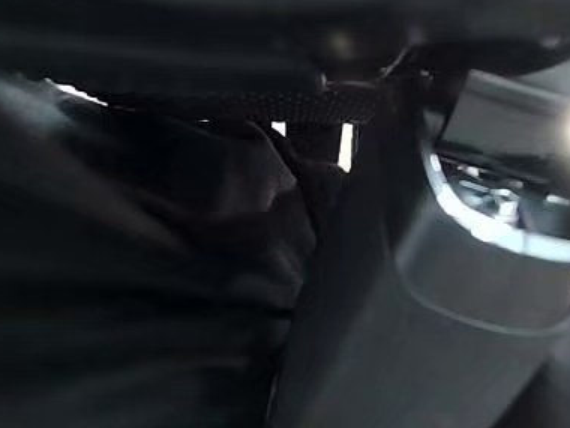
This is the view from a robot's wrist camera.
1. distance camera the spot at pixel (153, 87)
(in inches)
2.7in
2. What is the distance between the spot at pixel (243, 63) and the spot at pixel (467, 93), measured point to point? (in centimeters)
3.1cm
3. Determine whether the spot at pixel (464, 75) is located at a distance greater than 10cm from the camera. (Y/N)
N
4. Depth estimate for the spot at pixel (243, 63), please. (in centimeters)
6.3cm
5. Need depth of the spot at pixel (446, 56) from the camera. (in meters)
0.062m
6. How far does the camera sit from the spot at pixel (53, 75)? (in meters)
0.069m
